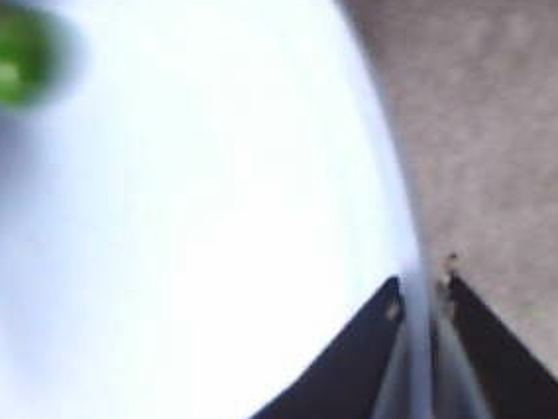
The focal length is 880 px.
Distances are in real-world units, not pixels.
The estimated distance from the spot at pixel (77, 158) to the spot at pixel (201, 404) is 5.4 cm.
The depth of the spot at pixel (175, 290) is 17.8 cm.
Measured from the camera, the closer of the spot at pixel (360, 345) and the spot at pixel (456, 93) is the spot at pixel (360, 345).
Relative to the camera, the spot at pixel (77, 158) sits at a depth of 18.4 cm.
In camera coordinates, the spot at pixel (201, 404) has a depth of 17.9 cm.
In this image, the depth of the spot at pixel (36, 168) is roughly 19.1 cm.
